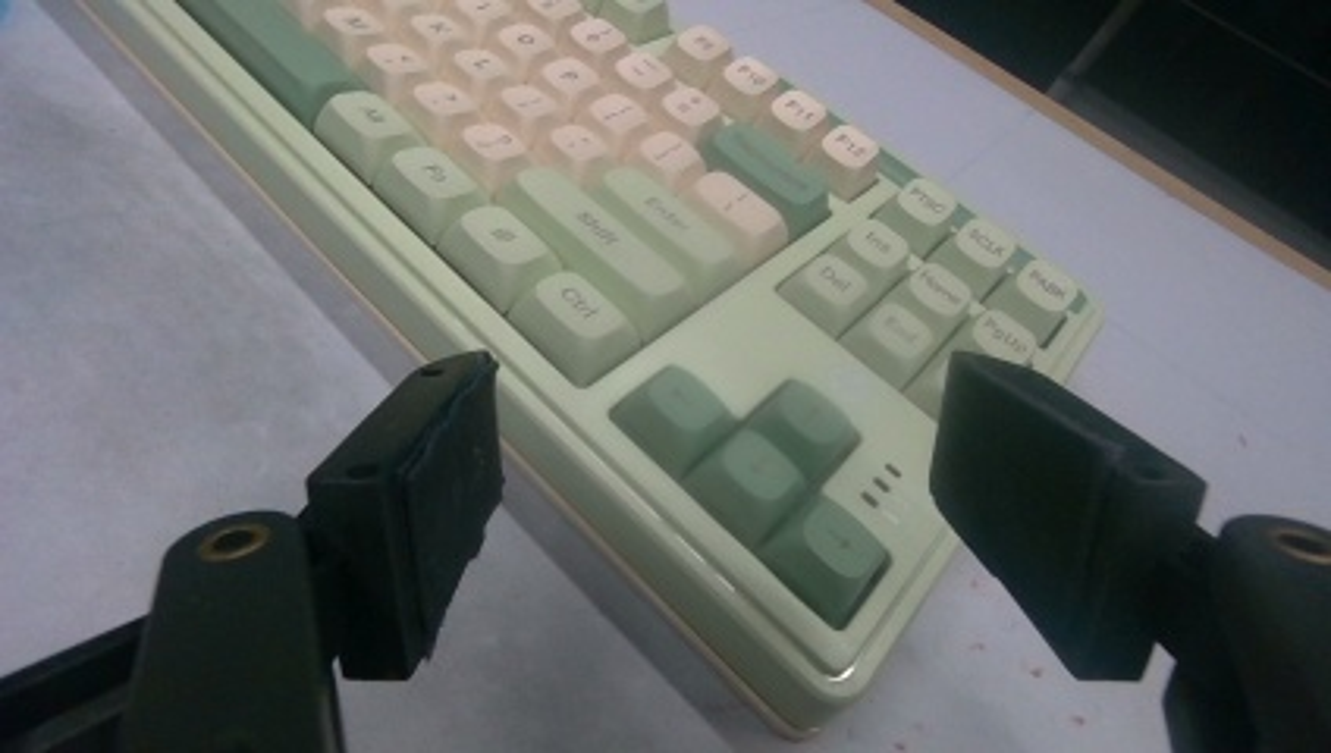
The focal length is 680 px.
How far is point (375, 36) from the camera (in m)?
0.173
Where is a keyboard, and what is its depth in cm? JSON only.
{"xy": [607, 211], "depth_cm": 16.1}
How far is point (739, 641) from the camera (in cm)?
11.7
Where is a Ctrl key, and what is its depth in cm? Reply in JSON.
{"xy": [566, 318], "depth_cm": 13.3}
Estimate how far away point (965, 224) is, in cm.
18.0
